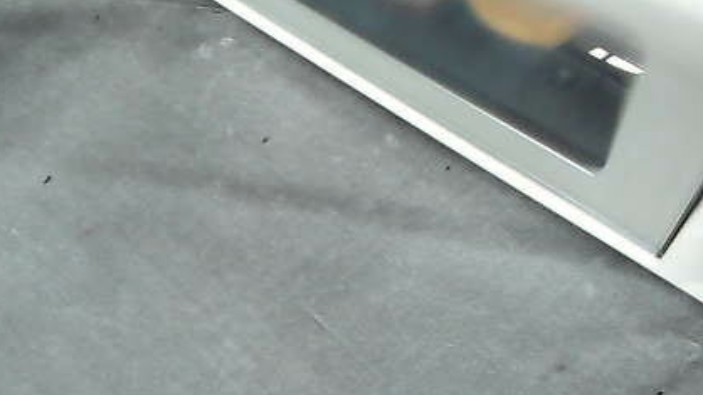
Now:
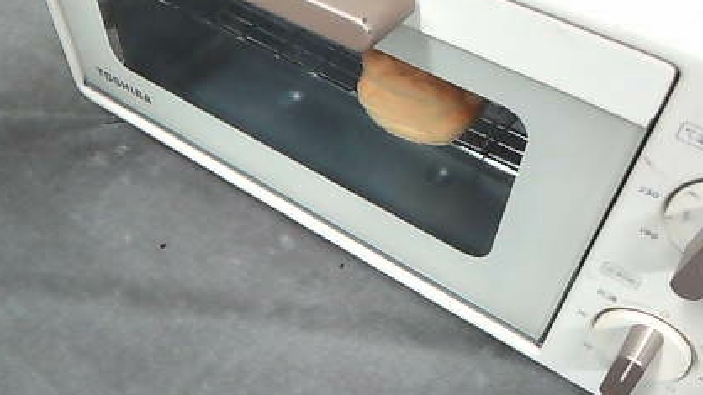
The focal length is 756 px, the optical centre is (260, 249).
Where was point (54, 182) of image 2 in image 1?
[159, 72]
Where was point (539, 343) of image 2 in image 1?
[659, 254]
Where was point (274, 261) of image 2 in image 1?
[378, 160]
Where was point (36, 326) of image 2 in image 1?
[139, 212]
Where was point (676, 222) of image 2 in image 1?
out of view
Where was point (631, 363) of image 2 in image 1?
out of view
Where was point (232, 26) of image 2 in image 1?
out of view
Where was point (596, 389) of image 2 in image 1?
out of view
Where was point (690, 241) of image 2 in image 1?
out of view
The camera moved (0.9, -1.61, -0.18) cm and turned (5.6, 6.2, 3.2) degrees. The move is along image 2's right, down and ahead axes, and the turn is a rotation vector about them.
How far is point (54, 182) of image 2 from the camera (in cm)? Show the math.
In image 1: (159, 72)
Lens distortion: small
With the camera's turn undone = (159, 72) rotated by (-5.6, -6.2, -3.2) degrees = (69, 154)
Parallax in y = 154 - 182 = -28 px
Pixels from centre = 154 - 249 = -95 px
Depth = (focal length * move down - pixels from centre * move ahead) / parallax = (756 * (-1.61) - (-95) * (-0.18)) / (-28) = (-1217.16 - 17.1) / (-28) = -1234.26 / (-28) = 44.1 cm
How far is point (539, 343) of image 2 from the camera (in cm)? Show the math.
In image 1: (659, 254)
Lens distortion: small
With the camera's turn undone = (659, 254) rotated by (-5.6, -6.2, -3.2) degrees = (563, 307)
Parallax in y = 307 - 343 = -36 px
Pixels from centre = 307 - 249 = 58 px
Depth = (focal length * move down - pixels from centre * move ahead) / parallax = (756 * (-1.61) - 58 * (-0.18)) / (-36) = (-1217.16 - (-10.44)) / (-36) = -1206.72 / (-36) = 33.5 cm
